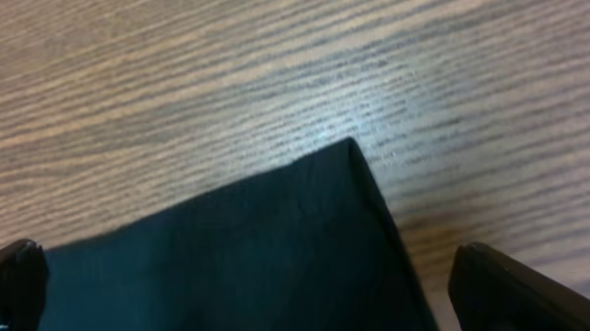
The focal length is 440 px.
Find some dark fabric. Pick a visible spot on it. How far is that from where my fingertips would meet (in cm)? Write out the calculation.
Where the fingertips would meet: at (247, 265), depth ≈ 9.5 cm
Dark fabric: at (268, 266), depth ≈ 14.8 cm
Ahead = object depth − fingertip depth = 14.8 − 9.5 = 5.3 cm
Right of the fingertips ≈ 0.7 cm
Down from the fingertips ≈ 2.0 cm
Straight-line distance = √(ahead² + right² + down²) = √(5.3² + 0.7² + 2.0²) = 5.7 cm
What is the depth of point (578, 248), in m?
0.12
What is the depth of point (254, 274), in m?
0.15
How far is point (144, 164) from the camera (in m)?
0.17
